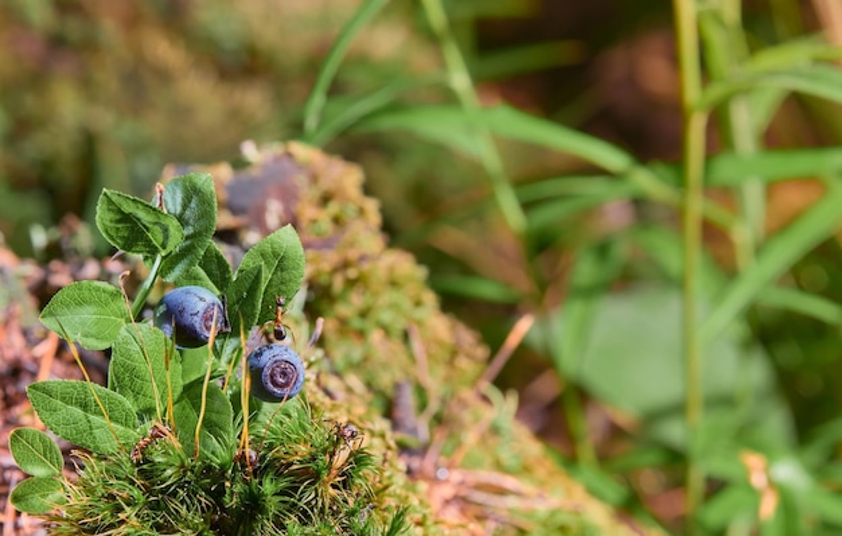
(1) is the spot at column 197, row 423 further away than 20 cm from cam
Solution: No
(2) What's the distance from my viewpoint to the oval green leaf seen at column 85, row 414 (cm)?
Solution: About 15 cm
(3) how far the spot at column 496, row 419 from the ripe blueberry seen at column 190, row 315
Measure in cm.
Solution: About 8 cm
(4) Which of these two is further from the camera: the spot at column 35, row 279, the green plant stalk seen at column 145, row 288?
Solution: The spot at column 35, row 279
